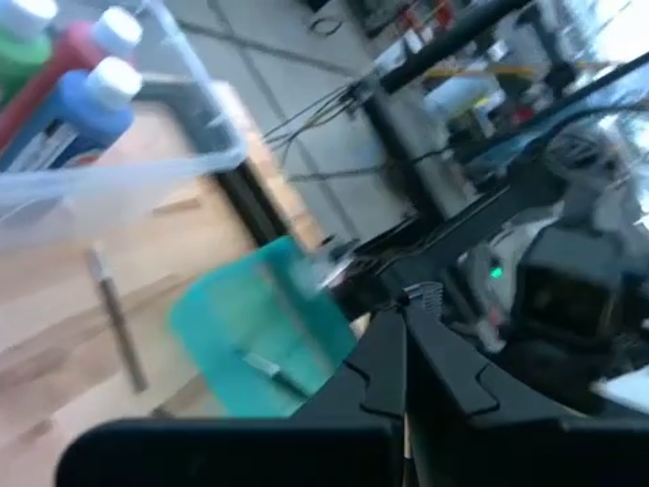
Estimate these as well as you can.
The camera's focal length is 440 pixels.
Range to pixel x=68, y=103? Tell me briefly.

It's 300 mm away.

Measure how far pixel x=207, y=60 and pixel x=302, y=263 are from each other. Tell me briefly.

Looks like 2349 mm.

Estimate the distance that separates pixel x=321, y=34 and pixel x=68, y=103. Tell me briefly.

approx 4717 mm

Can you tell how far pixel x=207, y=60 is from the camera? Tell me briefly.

About 2575 mm from the camera.

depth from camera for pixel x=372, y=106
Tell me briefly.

I'd say 1019 mm.

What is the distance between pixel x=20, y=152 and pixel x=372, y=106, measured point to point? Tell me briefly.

Straight line: 807 mm.

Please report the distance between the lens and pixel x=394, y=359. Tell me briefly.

Close to 75 mm.

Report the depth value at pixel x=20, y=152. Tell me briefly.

Roughly 326 mm from the viewpoint.

